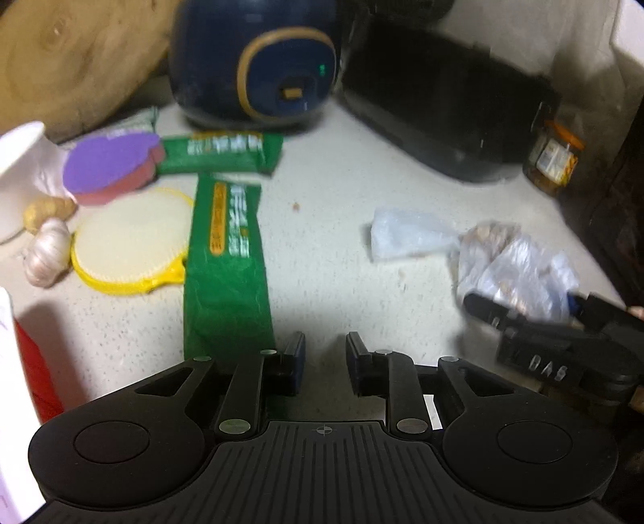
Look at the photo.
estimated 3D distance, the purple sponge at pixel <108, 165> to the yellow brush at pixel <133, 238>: 0.094 metres
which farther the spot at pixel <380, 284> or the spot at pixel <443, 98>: the spot at pixel <443, 98>
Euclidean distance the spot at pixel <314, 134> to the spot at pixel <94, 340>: 0.334 metres
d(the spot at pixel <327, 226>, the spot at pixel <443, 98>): 0.201 metres
